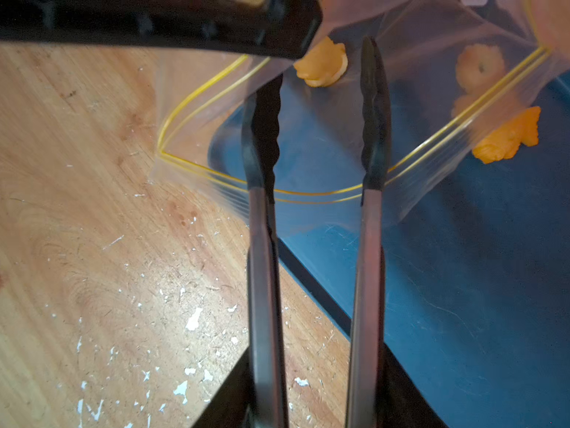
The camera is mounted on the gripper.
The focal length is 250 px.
Q1. Left or right of the gripper: the blue tray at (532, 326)?
A1. My answer: right.

Q2. I need the approach-axis distance from the fingertips to the blue tray.
A2. 81 millimetres or so.

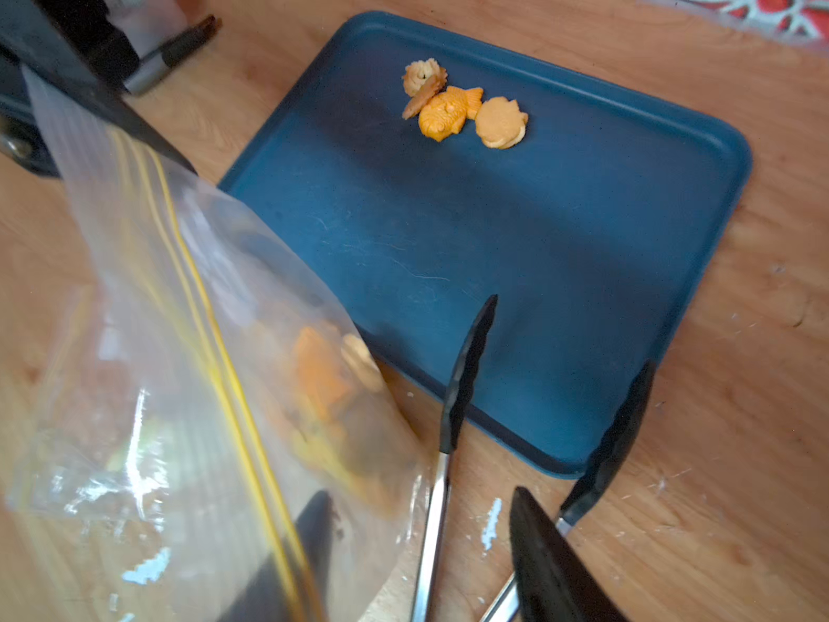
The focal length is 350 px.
Q3. Left or right of the gripper: the blue tray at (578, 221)?
A3. My answer: right.

Q4. I need the approach-axis distance from the fingertips to the blue tray.
A4. 205 millimetres or so.

